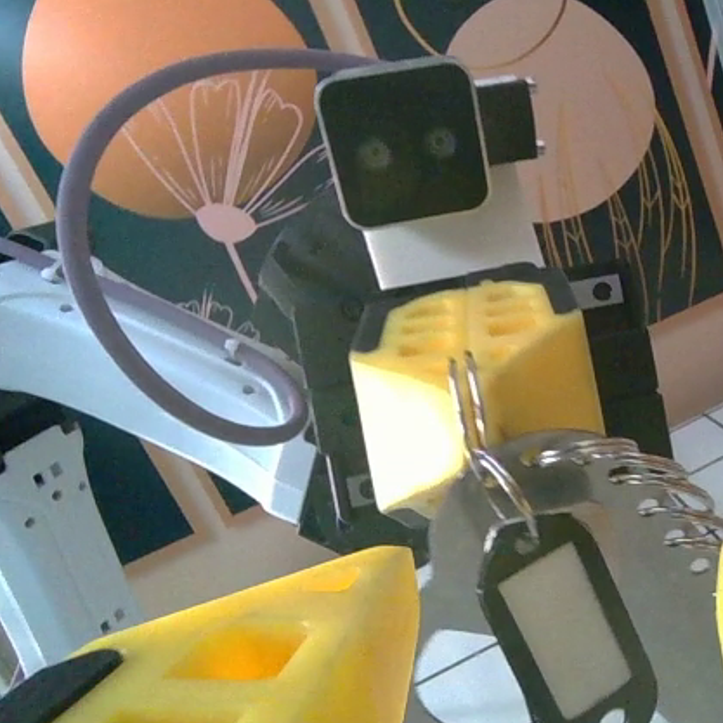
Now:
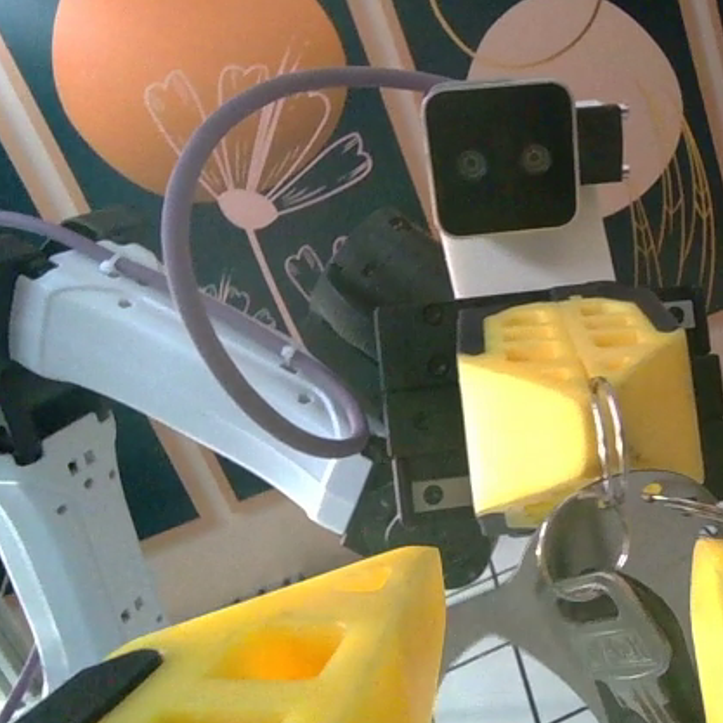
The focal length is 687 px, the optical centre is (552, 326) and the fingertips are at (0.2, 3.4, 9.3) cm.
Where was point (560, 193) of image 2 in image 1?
[469, 175]
